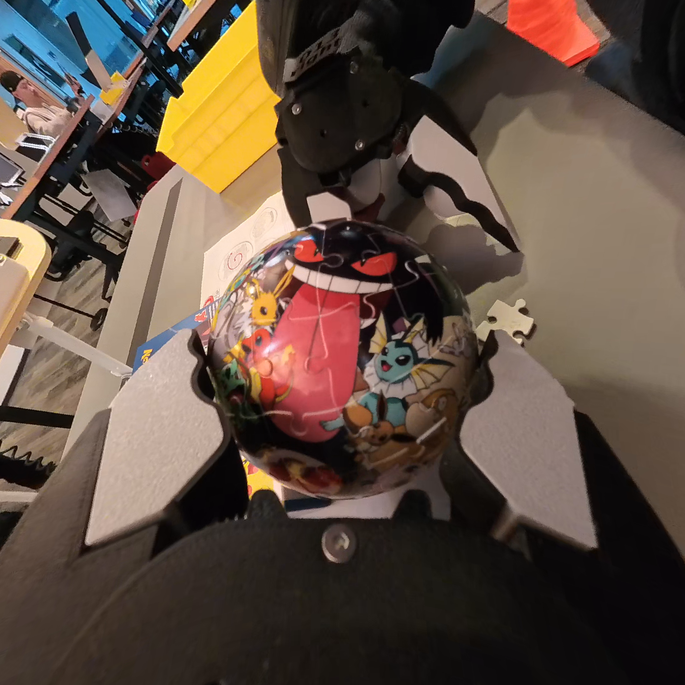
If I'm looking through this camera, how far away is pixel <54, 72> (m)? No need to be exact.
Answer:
About 4.9 meters
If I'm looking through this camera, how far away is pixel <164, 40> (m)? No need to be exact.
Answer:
About 3.6 meters
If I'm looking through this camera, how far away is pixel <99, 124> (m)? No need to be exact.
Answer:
About 2.2 meters
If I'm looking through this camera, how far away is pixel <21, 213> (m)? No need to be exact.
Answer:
About 1.8 meters
